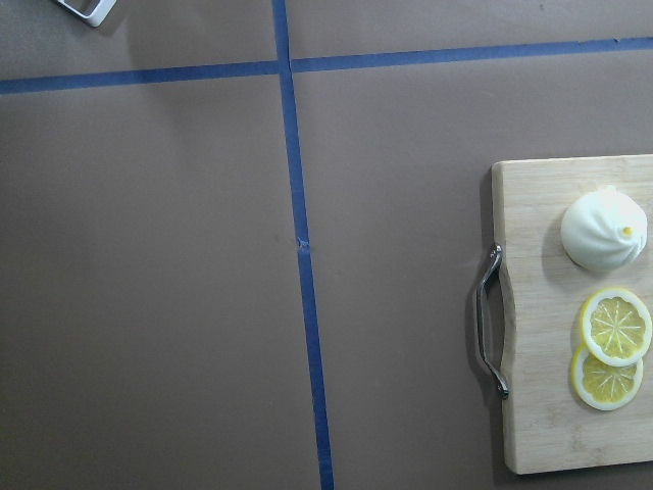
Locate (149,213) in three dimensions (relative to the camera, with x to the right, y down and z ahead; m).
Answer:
(-0.131, -0.025, 0.350)

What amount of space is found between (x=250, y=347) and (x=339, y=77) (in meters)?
0.215

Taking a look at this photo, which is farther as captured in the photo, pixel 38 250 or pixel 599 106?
pixel 599 106

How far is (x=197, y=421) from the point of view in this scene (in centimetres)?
35.5

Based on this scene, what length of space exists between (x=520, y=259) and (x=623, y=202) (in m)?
0.079

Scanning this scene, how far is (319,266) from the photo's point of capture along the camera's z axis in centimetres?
36.0

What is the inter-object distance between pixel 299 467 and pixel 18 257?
259 millimetres

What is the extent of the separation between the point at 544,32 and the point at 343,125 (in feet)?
0.575

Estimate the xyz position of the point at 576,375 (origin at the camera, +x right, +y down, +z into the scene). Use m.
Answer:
(0.189, 0.097, 0.359)

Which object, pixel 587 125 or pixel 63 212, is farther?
pixel 587 125

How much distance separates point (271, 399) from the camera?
35.9 centimetres

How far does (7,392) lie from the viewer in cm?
34.4

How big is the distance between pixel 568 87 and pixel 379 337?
24.6 cm

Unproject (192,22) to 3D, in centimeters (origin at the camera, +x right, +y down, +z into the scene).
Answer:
(-9.9, -16.6, 34.9)

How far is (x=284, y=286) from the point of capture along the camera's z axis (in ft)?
1.176

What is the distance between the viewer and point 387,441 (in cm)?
36.6

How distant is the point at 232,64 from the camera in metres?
0.352

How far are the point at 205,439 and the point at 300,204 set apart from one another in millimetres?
190

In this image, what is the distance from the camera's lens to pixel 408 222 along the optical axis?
36.5cm

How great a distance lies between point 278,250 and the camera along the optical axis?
1.173 ft
